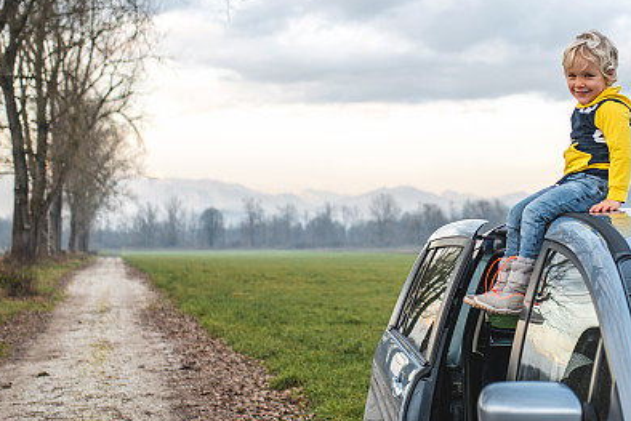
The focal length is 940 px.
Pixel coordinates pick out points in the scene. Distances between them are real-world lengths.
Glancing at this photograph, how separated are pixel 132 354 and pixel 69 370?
6.29 feet

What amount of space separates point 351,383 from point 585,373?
9.06 metres

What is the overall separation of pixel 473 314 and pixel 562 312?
132 centimetres

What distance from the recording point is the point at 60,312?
23.0 m

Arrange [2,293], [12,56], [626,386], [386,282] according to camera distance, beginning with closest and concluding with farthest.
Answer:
1. [626,386]
2. [2,293]
3. [12,56]
4. [386,282]

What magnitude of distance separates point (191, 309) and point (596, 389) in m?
21.8

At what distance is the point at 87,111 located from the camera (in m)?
41.5

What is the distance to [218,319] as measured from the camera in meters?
21.2

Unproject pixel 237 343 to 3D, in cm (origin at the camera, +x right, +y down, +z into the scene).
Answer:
(-130, 228, 1647)

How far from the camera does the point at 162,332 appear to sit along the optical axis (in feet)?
62.2

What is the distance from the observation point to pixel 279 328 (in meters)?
19.2

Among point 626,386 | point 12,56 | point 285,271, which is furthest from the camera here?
point 285,271

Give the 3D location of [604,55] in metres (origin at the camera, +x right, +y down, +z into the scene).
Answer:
(1.50, -0.81, 4.73)

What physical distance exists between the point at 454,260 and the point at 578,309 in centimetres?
189

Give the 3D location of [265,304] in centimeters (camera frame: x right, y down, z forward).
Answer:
(-133, 257, 2605)

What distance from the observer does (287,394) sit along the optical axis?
11491mm

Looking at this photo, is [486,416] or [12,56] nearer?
[486,416]

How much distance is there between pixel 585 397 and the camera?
8.73ft

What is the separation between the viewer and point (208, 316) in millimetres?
21963

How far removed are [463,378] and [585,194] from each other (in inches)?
43.0

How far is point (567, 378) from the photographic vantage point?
2879 mm

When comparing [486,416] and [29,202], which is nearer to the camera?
[486,416]
